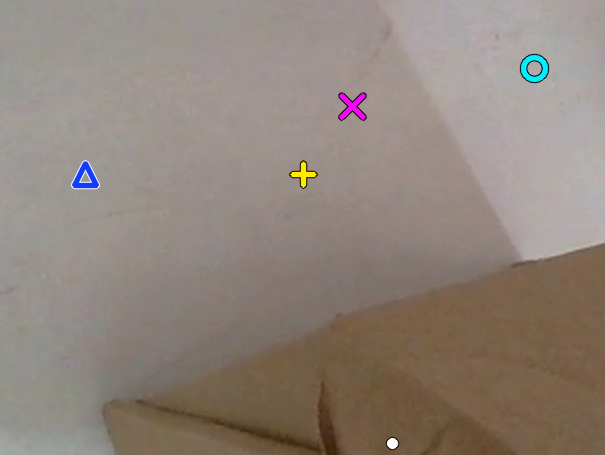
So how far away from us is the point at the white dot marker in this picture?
It's about 91mm away.
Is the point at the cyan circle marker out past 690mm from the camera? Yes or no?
no
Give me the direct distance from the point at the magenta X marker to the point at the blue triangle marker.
Best guess: 86mm.
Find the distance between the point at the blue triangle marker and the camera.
Depth: 248mm.
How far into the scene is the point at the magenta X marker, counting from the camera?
Close to 279mm.
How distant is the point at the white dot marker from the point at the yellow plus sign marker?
Just about 185mm.
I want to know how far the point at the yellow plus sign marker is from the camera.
Around 271mm.
